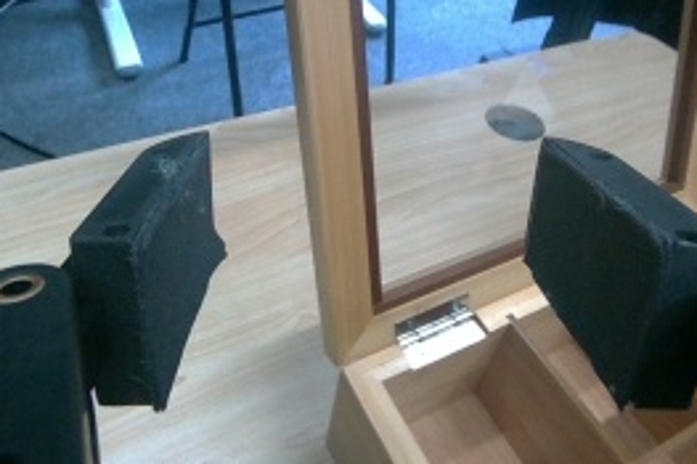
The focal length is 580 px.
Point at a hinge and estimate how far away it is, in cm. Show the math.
Location: (443, 330)
Opposite edges: (430, 311), (450, 354)
Size in pixels = √((450 - 430)² + (354 - 311)²) = 47 px
Physical size ≈ 1.9 cm
Distance = focal length × physical size / size in pixels = 580 × 1.9 / 47 = 23.4 cm
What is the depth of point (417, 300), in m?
0.242
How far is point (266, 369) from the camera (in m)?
0.305
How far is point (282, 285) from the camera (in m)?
0.346
